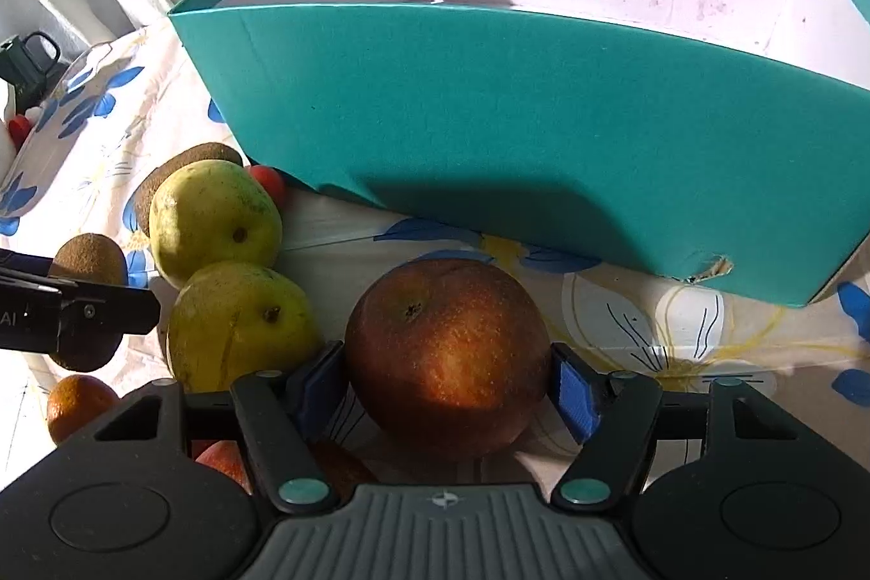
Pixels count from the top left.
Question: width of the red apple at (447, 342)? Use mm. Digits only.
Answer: 53

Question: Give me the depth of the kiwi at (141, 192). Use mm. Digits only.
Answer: 221

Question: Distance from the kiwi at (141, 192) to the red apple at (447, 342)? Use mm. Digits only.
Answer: 204

